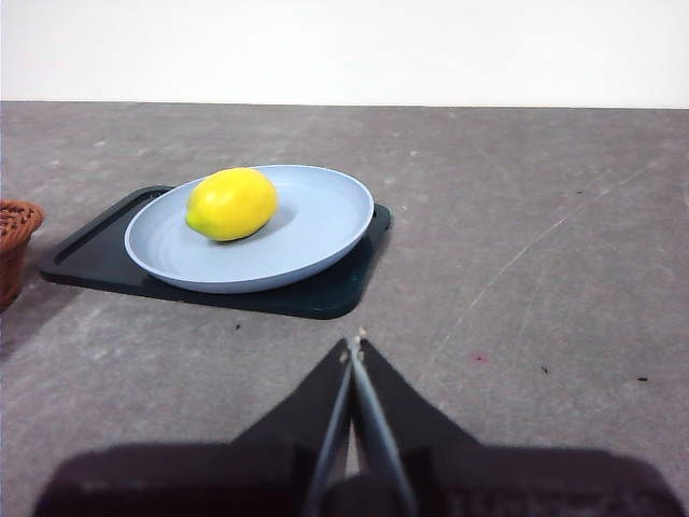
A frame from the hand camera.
Suppose a robot must pull the black tray @ (x=92, y=259), not push it, so it ends up further off-centre in the image. Which side of the black tray @ (x=92, y=259) should the gripper hold, right or left? Return JSON.
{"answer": "left"}
Which direction, right or left, would you tug the black tray @ (x=92, y=259) to get it nearer the middle of the image? Return JSON.
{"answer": "right"}
Which half of the frame is the worse place to drop a tool that must not touch the part of the wicker basket @ (x=19, y=215), right or left? Return JSON.
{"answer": "left"}
If the wicker basket @ (x=19, y=215) slid sideways at a constant speed, which way, left or right, would get it out of the photo later? Return JSON.
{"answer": "right"}
